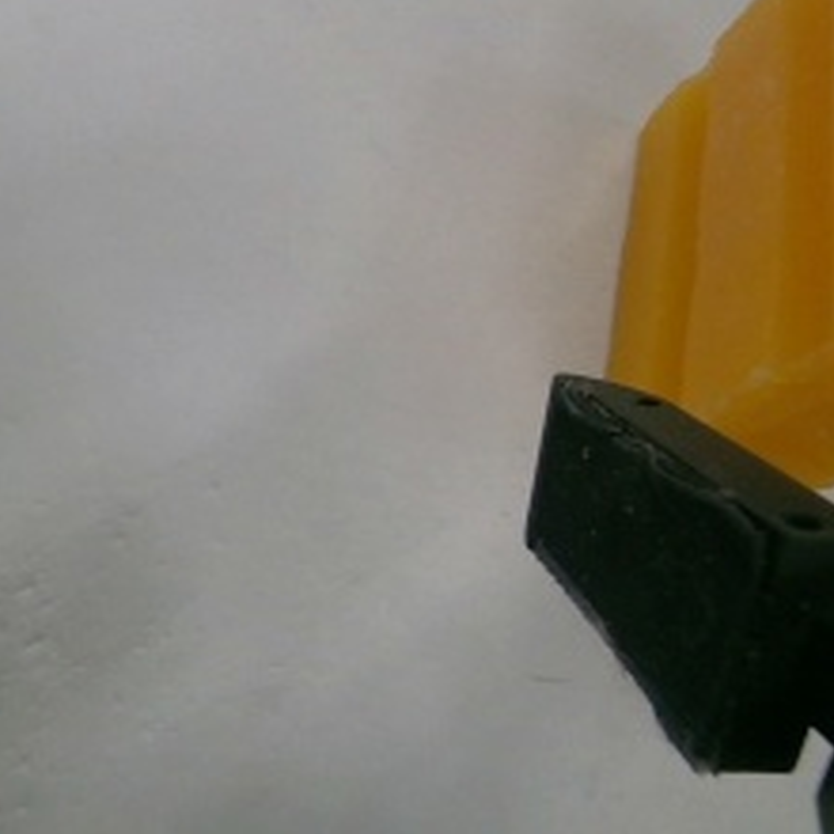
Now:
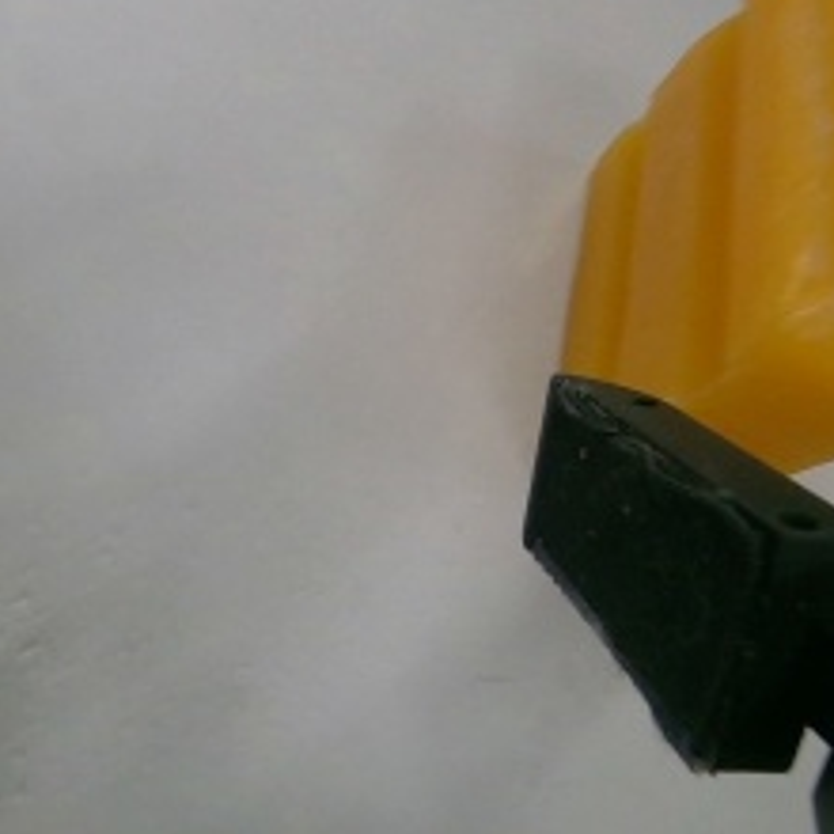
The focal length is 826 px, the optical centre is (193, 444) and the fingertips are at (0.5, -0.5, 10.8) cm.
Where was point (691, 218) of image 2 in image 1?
[778, 171]
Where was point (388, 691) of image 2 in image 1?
[429, 693]
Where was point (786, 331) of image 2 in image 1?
out of view
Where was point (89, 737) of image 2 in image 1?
[101, 741]
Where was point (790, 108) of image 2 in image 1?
out of view
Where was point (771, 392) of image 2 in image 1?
out of view
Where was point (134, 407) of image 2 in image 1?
[149, 380]
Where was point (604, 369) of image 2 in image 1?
[665, 345]
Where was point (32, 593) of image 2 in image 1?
[37, 581]
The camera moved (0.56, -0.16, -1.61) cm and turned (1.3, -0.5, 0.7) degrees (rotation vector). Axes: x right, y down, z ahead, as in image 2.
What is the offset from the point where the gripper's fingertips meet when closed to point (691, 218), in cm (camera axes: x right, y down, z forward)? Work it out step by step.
In image 1: (778, 171)
Lens distortion: small
Corrected for the turn = (778, 171) rotated by (-1.3, 0.5, -0.7) degrees = (781, 183)
Disparity in x = 781 − 691 = 90 px
Pixels from centre = 781 − 193 = 588 px
Depth = (focal length × move right − pixels from centre × move ahead) / disparity = (826 × 0.56 − 588 × (-1.61)) / 90 = (462.56 − (-946.68)) / 90 = 1409.24 / 90 = 15.7 cm
Right of the camera = (x − centre x) × depth / focal length = (691 − 193) × 15.7 / 826 = 9.5 cm
Down from the camera = (y − centre y) × depth / focal length = (218 − 444) × 15.7 / 826 = -4.3 cm
From the fingertips = (right, down, depth) − fingertips = (9.5, -4.3, 15.7) − (0.5, -0.5, 10.8) = (9.0, -3.8, 4.9) cm
Is that point where the fingertips would close? no
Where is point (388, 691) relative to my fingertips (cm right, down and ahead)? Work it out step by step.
In image 1: (429, 693)
Lens distortion: small
Corrected for the turn = (429, 693) rotated by (-1.3, 0.5, -0.7) degrees = (442, 711)
Disparity in x = 442 − 388 = 54 px
Pixels from centre = 442 − 193 = 249 px
Depth = (focal length × move right − pixels from centre × move ahead) / disparity = (826 × 0.56 − 249 × (-1.61)) / 54 = (462.56 − (-400.89)) / 54 = 863.45 / 54 = 16.0 cm
Right of the camera = (x − centre x) × depth / focal length = (388 − 193) × 16.0 / 826 = 3.8 cm
Down from the camera = (y − centre y) × depth / focal length = (691 − 444) × 16.0 / 826 = 4.8 cm
From the fingertips = (right, down, depth) − fingertips = (3.8, 4.8, 16.0) − (0.5, -0.5, 10.8) = (3.3, 5.3, 5.2) cm
Is that point where the fingertips would close? no
